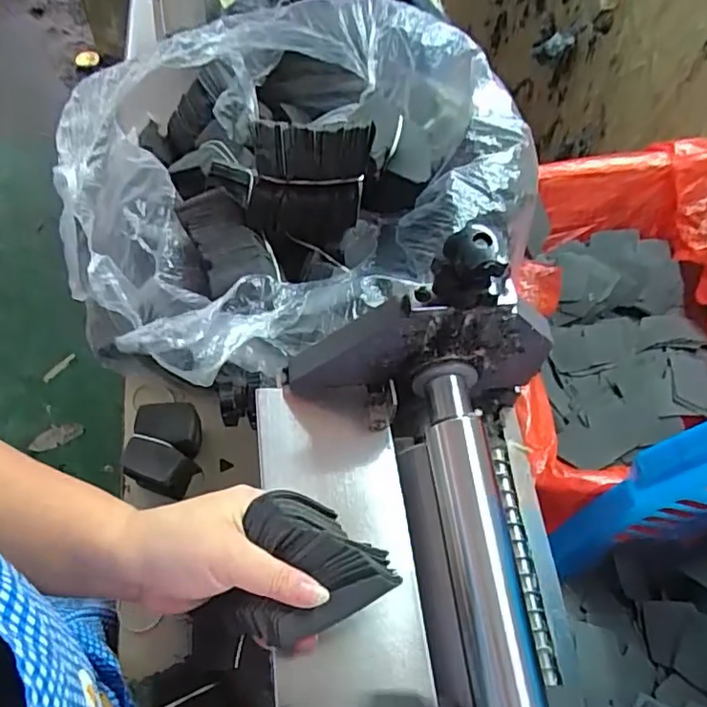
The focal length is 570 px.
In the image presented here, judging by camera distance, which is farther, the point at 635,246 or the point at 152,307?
the point at 635,246

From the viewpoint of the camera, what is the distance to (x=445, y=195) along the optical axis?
0.501m

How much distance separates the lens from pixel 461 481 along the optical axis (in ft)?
1.293

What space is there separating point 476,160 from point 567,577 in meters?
0.377

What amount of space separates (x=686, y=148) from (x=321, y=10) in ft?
1.299

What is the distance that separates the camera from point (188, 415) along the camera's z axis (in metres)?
0.533

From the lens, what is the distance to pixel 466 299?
0.368 meters

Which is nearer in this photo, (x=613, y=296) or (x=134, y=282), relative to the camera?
(x=134, y=282)

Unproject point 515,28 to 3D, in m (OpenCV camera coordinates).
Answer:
(0.283, -0.565, 1.161)

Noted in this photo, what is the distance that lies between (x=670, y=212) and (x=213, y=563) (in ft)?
2.098

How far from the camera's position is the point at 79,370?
1.351 m

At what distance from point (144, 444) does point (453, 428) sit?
29.7 centimetres

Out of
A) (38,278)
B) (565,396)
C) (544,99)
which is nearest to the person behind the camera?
(565,396)

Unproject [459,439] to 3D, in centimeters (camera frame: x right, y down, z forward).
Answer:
(7.1, 6.3, 39.8)

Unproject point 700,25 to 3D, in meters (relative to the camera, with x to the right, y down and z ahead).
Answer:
(0.385, -0.355, 0.742)

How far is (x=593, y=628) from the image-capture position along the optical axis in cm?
44.1

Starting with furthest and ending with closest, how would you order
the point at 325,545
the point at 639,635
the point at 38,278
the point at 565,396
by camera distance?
the point at 38,278
the point at 565,396
the point at 639,635
the point at 325,545

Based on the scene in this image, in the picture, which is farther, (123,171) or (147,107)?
(147,107)

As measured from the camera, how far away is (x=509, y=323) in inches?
15.83

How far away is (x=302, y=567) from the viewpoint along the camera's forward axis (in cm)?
30.7

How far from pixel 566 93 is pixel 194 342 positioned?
87.4 centimetres

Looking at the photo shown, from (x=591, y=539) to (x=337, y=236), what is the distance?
0.351 meters

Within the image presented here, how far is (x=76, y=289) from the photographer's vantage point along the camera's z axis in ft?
1.899
